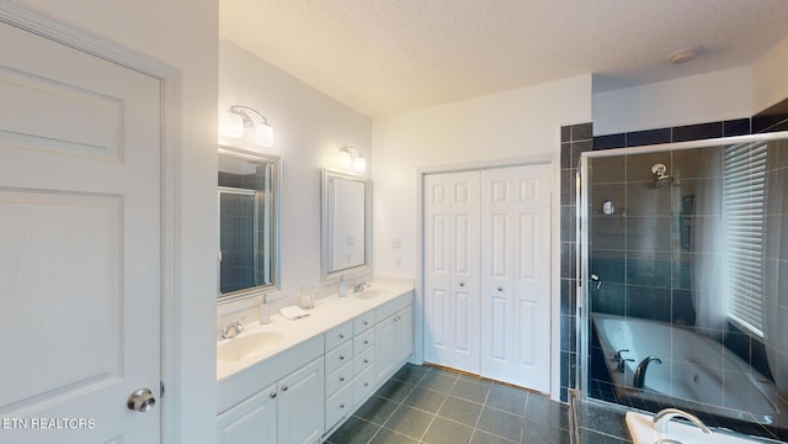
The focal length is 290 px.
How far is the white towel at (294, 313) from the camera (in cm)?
206.4
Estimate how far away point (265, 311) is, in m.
1.938
